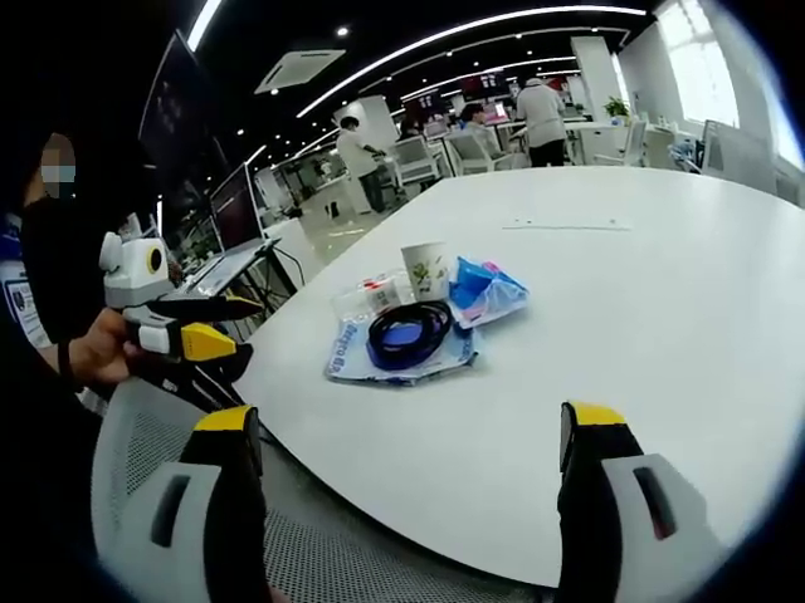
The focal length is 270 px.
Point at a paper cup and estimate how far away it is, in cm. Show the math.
Pixel: (425, 260)
Opposite edges: (422, 244), (435, 299)
Size in the image = √((435 - 422)² + (299 - 244)²) = 57 px
Real size ≈ 7.9 cm
Depth = focal length · real size / size in the image = 270 · 7.9 / 57 = 37.4 cm
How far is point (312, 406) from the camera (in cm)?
31.5
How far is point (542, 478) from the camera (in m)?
0.16
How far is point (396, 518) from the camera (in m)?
0.17
